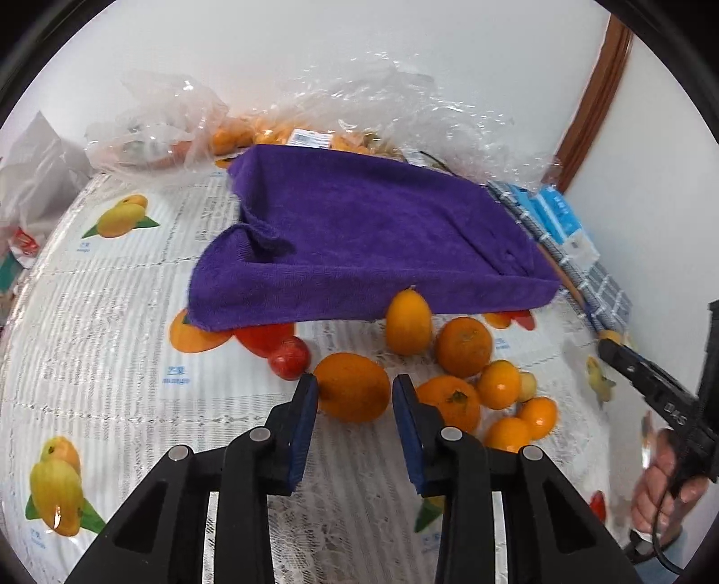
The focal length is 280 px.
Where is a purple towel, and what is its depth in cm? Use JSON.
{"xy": [369, 243], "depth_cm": 23.9}
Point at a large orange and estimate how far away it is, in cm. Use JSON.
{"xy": [353, 387], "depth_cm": 11.4}
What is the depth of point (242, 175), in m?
0.21
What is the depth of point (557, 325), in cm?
26.2
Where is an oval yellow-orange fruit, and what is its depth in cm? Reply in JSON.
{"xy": [409, 321], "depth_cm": 16.7}
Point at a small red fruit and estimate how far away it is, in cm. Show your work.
Pixel: (290, 357)
Opposite edges: (276, 375), (306, 344)
Apparent size = sqrt((306 - 276)**2 + (375 - 344)**2) = 43 px
Real size ~ 2.4 cm
Depth = focal length * real size / apparent size = 280 * 2.4 / 43 = 15.6 cm
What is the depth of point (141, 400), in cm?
11.5
